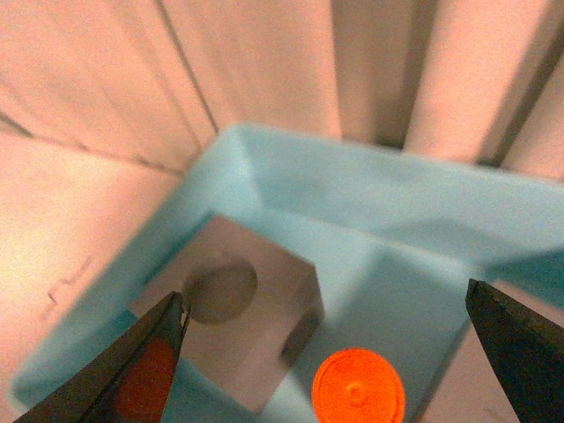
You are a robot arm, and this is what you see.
Q1. The round-recess cube at x=227, y=308 is how far from the camera? Answer in centimeters. Reply in plain English.
A1. It's 21.3 cm away.

Q2. How far does the camera sit from point x=344, y=181? Answer in centimeters. Reply in plain English.
A2. I'd say 28.0 cm.

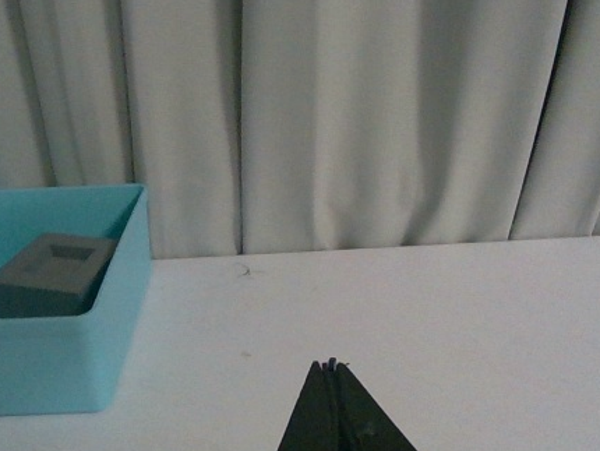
Q3. Point x=348, y=333 is how far from the camera? Answer in centimeters. Reply in plain English.
A3. It's 53.3 cm away.

Q4. How far does the camera sit from point x=448, y=41? Answer in centimeters. Reply in plain English.
A4. I'd say 55.6 cm.

